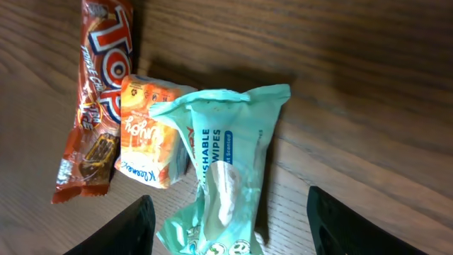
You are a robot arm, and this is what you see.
In a NumPy image array indexed as img[row, col] with row 0 at the top, is the row index of the packet located at (106,40) smaller than that of the green wipes pack located at (222,119)?
a) no
b) yes
b
If I nudge the packet located at (106,40) closer to the green wipes pack located at (222,119), which way does it travel in the photo, left or right?
a) right
b) left
a
Assuming the lens faces north, is the packet located at (106,40) east or west of the green wipes pack located at (222,119)?
a) east
b) west
b
